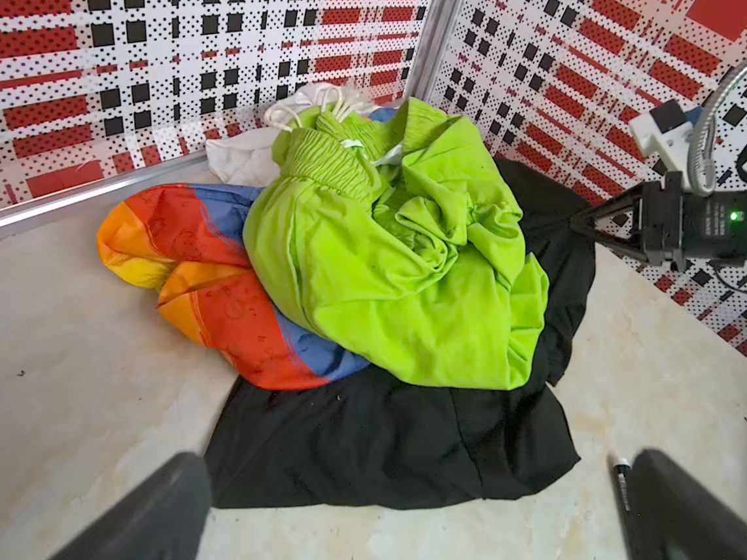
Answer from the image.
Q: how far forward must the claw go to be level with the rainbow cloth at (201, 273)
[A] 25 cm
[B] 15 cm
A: A
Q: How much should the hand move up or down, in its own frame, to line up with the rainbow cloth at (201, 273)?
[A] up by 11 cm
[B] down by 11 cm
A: B
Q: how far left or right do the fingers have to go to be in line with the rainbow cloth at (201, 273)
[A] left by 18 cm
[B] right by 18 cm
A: A
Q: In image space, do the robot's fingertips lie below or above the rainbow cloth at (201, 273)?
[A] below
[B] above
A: A
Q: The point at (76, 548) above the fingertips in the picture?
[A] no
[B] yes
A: A
